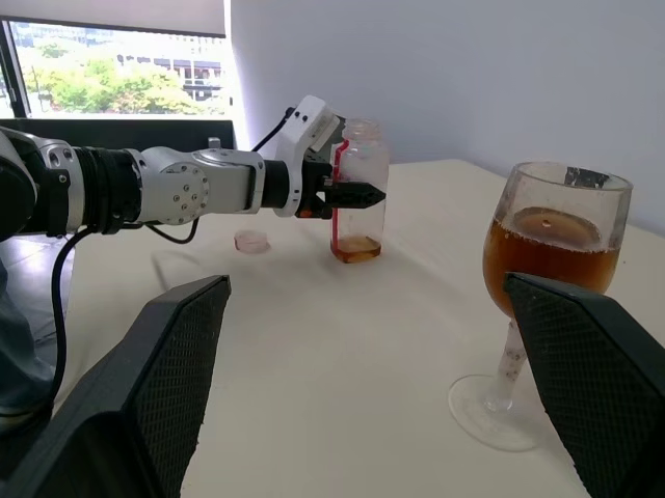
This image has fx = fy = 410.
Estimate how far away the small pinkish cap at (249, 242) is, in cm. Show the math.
Actual size ≈ 4.4 cm
Endpoints: (234, 242), (268, 242)
Size in pixels = 268 - 234 = 34 px
Depth = focal length · actual size / size in pixels = 410 · 4.4 / 34 = 53.1 cm
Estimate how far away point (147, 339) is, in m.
0.068
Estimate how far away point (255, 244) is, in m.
0.526
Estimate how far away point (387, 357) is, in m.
0.359
